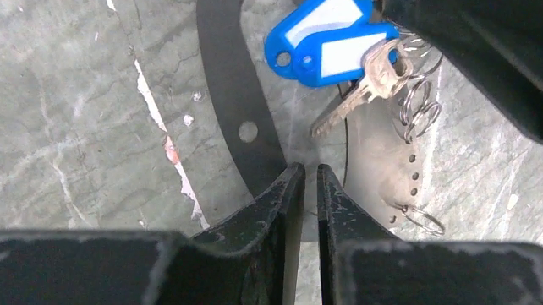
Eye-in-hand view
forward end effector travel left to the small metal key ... 3.3cm.
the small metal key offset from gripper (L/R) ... Right: 3.1cm.
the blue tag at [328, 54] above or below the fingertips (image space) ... Above.
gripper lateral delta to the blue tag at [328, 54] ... Right: 0.8cm.
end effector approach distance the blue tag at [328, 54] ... 2.7cm.
